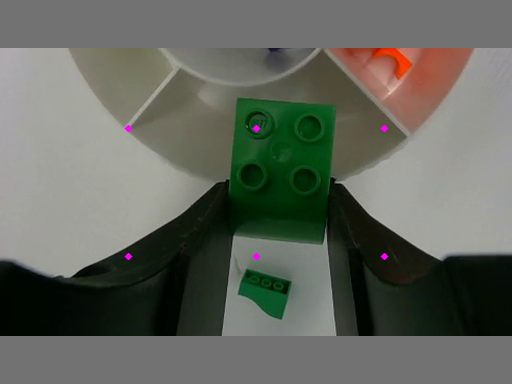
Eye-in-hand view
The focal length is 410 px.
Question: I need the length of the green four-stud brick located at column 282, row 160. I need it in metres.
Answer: 0.046 m

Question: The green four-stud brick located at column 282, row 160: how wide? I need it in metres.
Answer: 0.032 m

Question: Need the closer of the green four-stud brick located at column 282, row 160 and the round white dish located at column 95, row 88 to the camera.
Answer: The green four-stud brick

